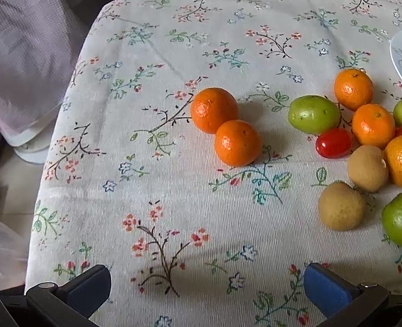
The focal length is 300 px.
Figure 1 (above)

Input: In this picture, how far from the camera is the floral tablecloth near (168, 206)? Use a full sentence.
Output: Seen from the camera, the floral tablecloth near (168, 206) lies at a depth of 18.4 centimetres.
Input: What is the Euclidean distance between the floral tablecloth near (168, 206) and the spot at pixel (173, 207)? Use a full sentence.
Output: The distance from the floral tablecloth near (168, 206) to the spot at pixel (173, 207) is 0.3 centimetres.
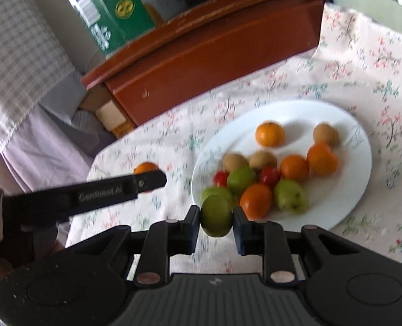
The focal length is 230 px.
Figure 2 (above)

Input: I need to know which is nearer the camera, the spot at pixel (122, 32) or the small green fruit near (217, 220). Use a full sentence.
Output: In the depth comparison of the spot at pixel (122, 32) and the small green fruit near (217, 220), the closer one is the small green fruit near (217, 220).
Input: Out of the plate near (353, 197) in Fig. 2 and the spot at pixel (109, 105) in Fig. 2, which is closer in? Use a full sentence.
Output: Weighing the plate near (353, 197) in Fig. 2 against the spot at pixel (109, 105) in Fig. 2 for camera distance, the nearer is the plate near (353, 197) in Fig. 2.
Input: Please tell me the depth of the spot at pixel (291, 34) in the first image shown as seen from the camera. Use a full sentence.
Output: The range from the camera to the spot at pixel (291, 34) in the first image shown is 26.9 centimetres.
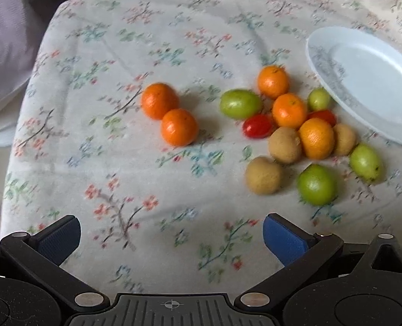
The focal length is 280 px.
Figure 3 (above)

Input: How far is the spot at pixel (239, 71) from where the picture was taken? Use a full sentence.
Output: Seen from the camera, the spot at pixel (239, 71) lies at a depth of 28.3 centimetres.
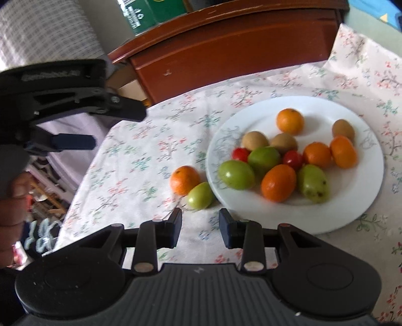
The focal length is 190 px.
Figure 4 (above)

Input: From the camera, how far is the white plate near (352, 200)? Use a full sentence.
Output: The image puts the white plate near (352, 200) at a depth of 11.9 centimetres.
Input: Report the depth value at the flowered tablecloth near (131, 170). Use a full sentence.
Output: Seen from the camera, the flowered tablecloth near (131, 170) lies at a depth of 28.5 centimetres.
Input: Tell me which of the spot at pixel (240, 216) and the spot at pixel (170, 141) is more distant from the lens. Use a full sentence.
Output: Between the spot at pixel (240, 216) and the spot at pixel (170, 141), the greater distance from the camera belongs to the spot at pixel (170, 141).
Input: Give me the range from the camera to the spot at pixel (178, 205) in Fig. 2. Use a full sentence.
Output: The image puts the spot at pixel (178, 205) in Fig. 2 at a depth of 28.0 centimetres.
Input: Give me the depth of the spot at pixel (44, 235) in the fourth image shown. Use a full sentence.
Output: The spot at pixel (44, 235) in the fourth image shown is at a depth of 49.5 centimetres.
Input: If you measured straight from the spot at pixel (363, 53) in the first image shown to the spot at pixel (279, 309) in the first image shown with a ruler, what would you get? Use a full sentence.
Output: The Euclidean distance from the spot at pixel (363, 53) in the first image shown to the spot at pixel (279, 309) in the first image shown measures 24.8 centimetres.
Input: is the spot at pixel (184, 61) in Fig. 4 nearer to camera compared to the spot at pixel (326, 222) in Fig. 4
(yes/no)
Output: no
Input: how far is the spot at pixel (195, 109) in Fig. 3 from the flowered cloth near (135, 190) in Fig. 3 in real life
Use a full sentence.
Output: From the flowered cloth near (135, 190) in Fig. 3 to the spot at pixel (195, 109) in Fig. 3 it is 9.4 centimetres.
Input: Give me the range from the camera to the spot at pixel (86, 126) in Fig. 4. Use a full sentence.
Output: Seen from the camera, the spot at pixel (86, 126) in Fig. 4 lies at a depth of 49.3 centimetres.
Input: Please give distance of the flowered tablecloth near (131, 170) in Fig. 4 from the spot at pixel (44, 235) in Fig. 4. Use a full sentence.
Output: Going straight from the flowered tablecloth near (131, 170) in Fig. 4 to the spot at pixel (44, 235) in Fig. 4 covers 57.9 centimetres.
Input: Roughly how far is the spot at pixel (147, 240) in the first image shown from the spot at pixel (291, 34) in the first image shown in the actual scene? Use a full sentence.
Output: distance from the spot at pixel (147, 240) in the first image shown to the spot at pixel (291, 34) in the first image shown is roughly 23.4 centimetres
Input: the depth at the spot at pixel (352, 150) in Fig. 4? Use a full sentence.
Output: The spot at pixel (352, 150) in Fig. 4 appears at a camera distance of 12.8 centimetres.
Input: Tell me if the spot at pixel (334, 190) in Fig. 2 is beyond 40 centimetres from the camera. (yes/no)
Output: no
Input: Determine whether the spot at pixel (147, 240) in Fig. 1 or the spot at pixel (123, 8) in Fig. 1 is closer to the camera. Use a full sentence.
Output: Comparing the spot at pixel (147, 240) in Fig. 1 with the spot at pixel (123, 8) in Fig. 1, the nearer to the camera is the spot at pixel (147, 240) in Fig. 1.
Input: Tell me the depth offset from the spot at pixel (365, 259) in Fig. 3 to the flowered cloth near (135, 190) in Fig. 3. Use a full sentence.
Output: The flowered cloth near (135, 190) in Fig. 3 sits deeper in the scene than the spot at pixel (365, 259) in Fig. 3, by 12.9 centimetres.
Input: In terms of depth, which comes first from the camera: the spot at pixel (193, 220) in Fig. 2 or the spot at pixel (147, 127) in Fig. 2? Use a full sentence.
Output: When the spot at pixel (193, 220) in Fig. 2 and the spot at pixel (147, 127) in Fig. 2 are compared by distance to the camera, the closer is the spot at pixel (193, 220) in Fig. 2.
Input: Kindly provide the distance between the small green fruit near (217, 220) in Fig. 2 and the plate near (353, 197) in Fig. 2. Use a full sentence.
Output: The real-world distance between the small green fruit near (217, 220) in Fig. 2 and the plate near (353, 197) in Fig. 2 is approximately 12.6 centimetres.
